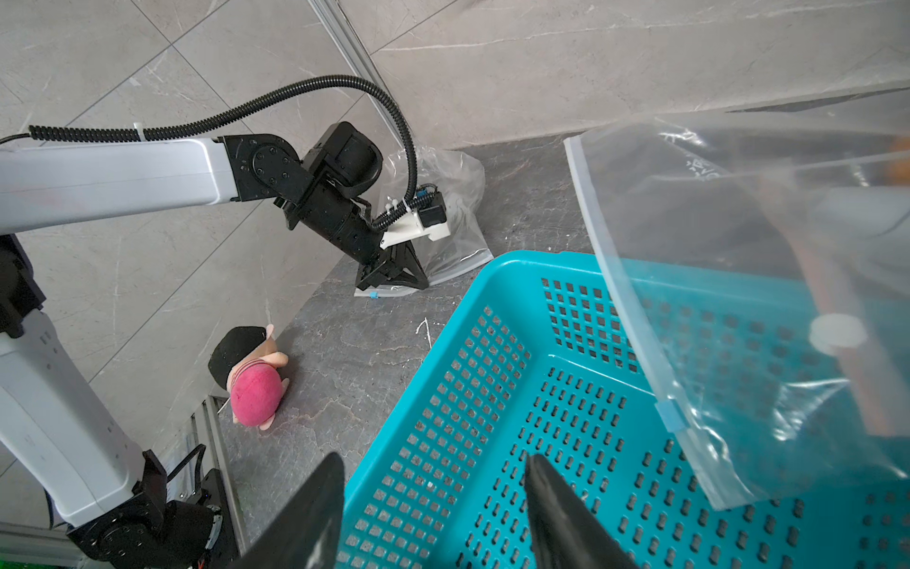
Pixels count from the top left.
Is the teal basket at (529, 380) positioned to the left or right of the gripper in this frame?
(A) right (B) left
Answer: (A) right
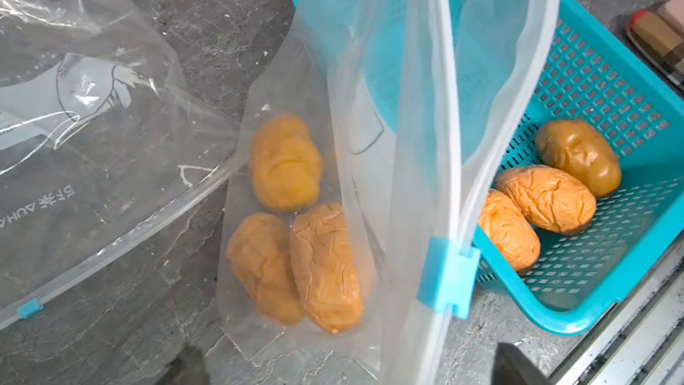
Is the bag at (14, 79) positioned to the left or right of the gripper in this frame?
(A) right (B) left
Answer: (B) left
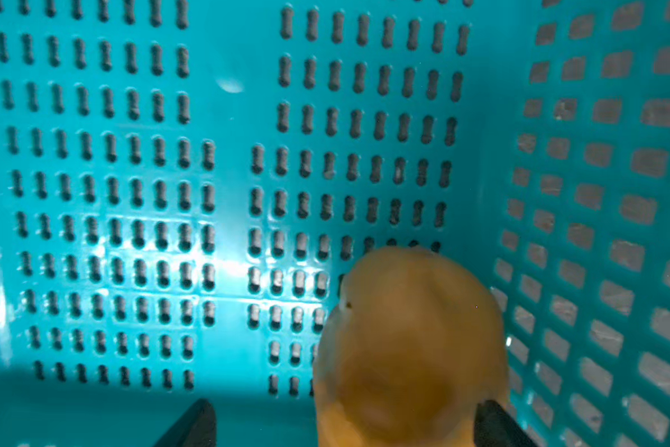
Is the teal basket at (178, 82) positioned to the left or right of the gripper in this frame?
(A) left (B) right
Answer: (A) left
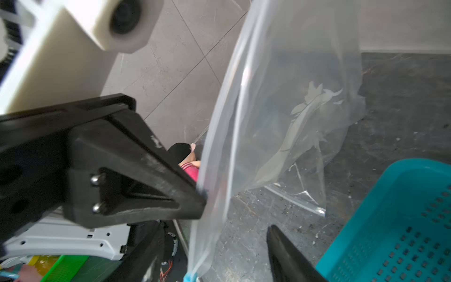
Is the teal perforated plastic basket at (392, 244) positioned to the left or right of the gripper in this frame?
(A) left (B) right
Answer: (B) right
